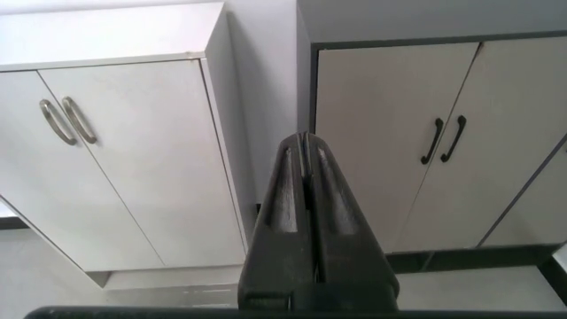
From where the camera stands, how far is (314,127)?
0.615 metres

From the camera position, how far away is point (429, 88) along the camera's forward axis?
1.896 ft

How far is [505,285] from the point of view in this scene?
105.6cm
